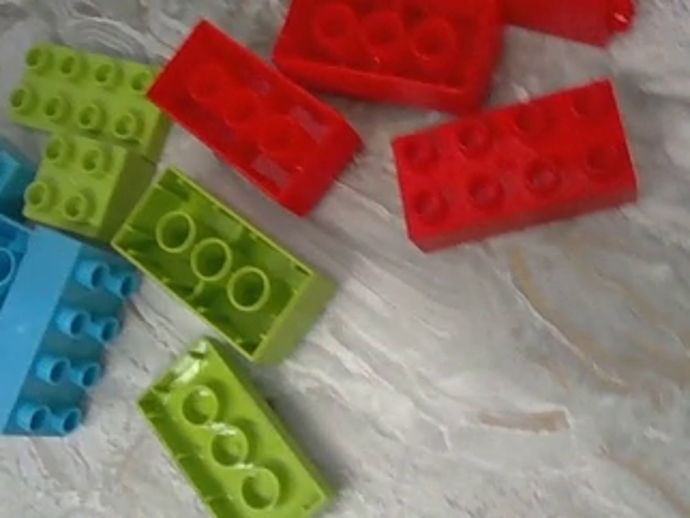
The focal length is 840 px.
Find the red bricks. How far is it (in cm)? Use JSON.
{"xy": [384, 35], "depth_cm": 25.4}
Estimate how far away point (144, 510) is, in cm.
26.8
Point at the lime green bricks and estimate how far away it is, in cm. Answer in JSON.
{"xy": [217, 262], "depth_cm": 26.1}
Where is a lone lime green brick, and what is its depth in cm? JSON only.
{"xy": [230, 450], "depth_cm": 25.4}
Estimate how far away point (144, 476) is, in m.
0.27
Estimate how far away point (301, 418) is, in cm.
25.7
